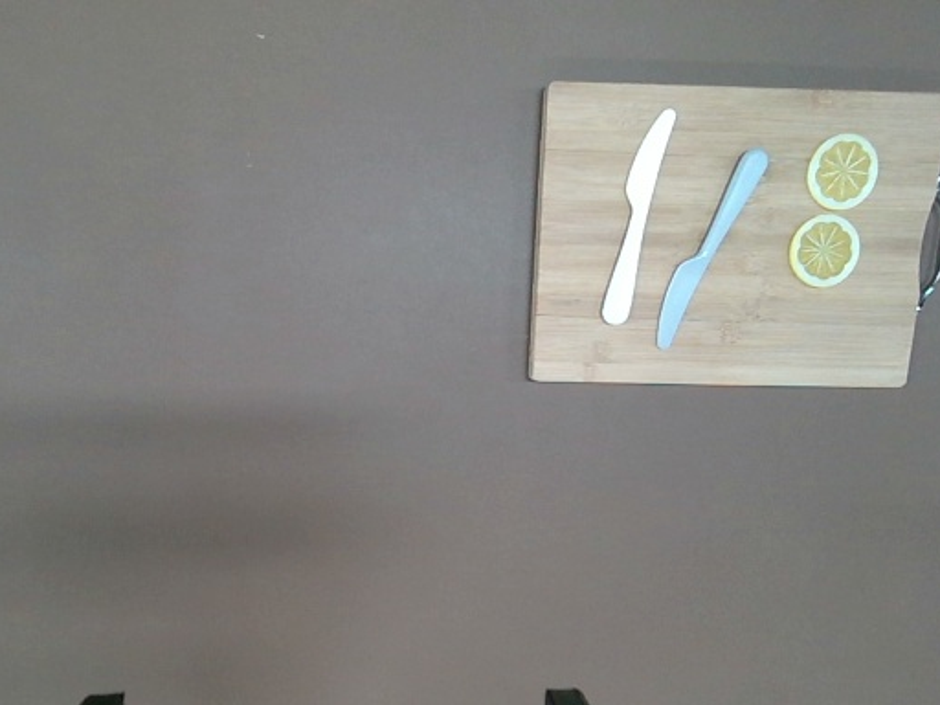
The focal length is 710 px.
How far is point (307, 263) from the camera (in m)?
0.591
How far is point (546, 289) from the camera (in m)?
0.590
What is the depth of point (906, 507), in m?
0.646
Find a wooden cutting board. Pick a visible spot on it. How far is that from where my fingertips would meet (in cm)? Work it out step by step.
Where the fingertips would meet: at (335, 702), depth ≈ 16.4 cm
Wooden cutting board: at (759, 329), depth ≈ 60.1 cm
Forward = object depth − fingertip depth = 60.1 − 16.4 = 43.7 cm
Right of the fingertips ≈ 33.2 cm
Down from the fingertips ≈ -15.7 cm
Straight-line distance = √(forward² + right² + down²) = √(43.7² + 33.2² + (-15.7)²) = 57.1 cm
